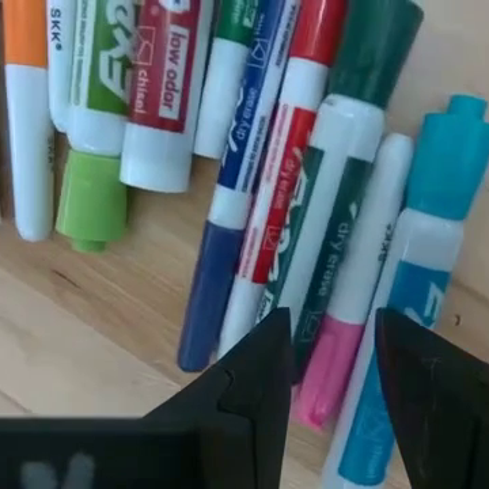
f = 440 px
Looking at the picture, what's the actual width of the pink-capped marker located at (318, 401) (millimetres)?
~10 mm
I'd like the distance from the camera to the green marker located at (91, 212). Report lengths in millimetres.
~124 mm
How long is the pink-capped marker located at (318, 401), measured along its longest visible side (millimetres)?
~84 mm
